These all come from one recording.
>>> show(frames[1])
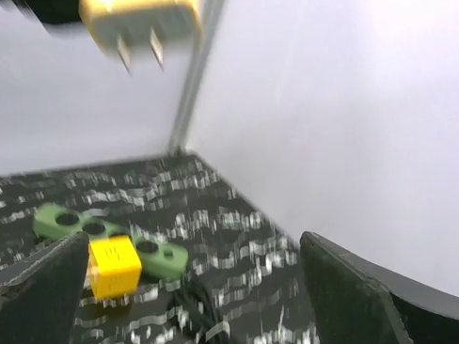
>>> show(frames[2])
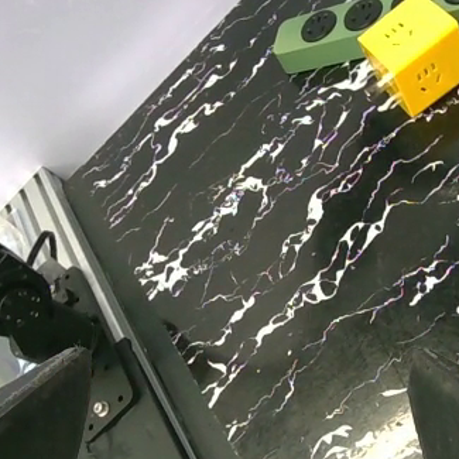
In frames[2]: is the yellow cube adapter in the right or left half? right
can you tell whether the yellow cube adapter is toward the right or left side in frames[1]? left
